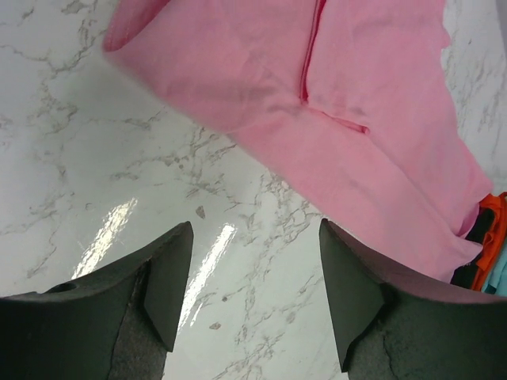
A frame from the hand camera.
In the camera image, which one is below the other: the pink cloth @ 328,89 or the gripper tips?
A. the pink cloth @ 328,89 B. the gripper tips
B. the gripper tips
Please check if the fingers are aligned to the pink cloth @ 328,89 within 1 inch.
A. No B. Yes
A. No
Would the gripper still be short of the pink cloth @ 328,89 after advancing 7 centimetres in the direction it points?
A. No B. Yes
B. Yes
